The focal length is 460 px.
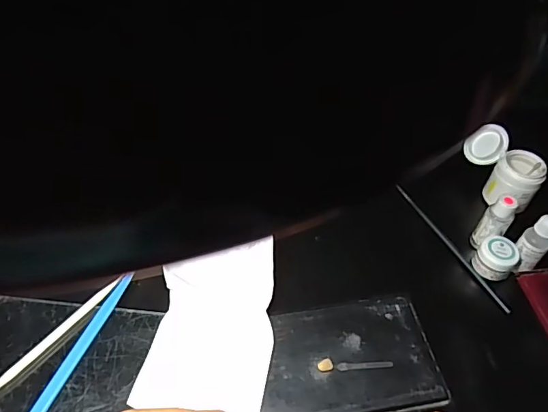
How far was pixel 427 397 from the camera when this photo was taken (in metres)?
0.324

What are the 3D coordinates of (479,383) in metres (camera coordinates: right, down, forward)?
(0.154, 0.132, 0.342)

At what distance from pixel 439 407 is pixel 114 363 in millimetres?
238

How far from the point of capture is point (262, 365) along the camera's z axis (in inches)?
12.93

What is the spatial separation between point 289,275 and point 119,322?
0.473ft

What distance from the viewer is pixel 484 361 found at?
359 mm

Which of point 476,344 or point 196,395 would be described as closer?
point 196,395

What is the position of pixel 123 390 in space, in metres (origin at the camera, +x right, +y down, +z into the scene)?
(-0.108, 0.132, 0.327)

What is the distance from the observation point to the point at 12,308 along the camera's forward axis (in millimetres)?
364

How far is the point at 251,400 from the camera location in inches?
12.37

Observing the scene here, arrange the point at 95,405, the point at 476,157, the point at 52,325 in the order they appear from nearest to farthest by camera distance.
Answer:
1. the point at 95,405
2. the point at 52,325
3. the point at 476,157

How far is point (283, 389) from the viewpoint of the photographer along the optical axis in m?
0.323

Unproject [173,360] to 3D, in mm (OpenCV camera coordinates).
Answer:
(-75, 114, 339)

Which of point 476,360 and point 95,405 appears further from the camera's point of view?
point 476,360

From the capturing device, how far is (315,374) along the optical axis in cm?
33.1

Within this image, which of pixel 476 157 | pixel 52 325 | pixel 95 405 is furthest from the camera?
pixel 476 157

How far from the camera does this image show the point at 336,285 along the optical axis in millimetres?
397

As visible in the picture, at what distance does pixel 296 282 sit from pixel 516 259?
19.2 cm

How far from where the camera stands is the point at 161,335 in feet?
1.152

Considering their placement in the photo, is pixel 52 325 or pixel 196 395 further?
pixel 52 325

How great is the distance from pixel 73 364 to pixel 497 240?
36.2cm

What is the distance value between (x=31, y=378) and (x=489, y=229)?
39.3 cm

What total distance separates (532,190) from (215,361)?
333 mm
